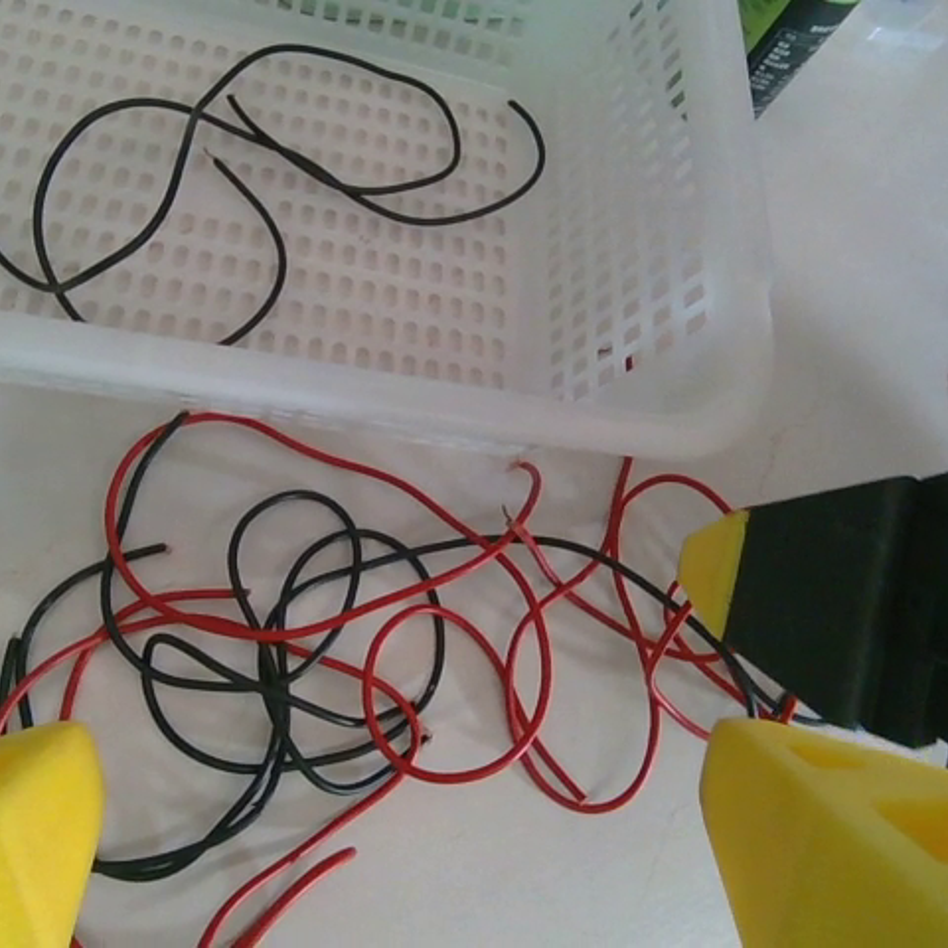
The way the white basket located at 587,316 must go, vertically in the frame, to land at the green bottle located at 785,30 is up.
Horizontal move in the image needed to bring the white basket located at 587,316 to the green bottle located at 785,30: right.
